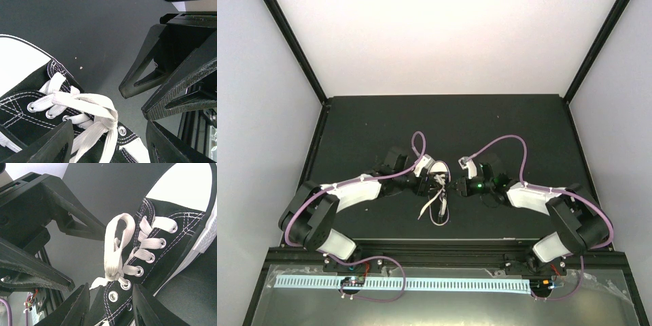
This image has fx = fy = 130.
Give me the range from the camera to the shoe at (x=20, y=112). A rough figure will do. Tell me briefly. I'd estimate 4 in.
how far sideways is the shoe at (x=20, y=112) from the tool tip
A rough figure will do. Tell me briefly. Probably 3 in to the left.
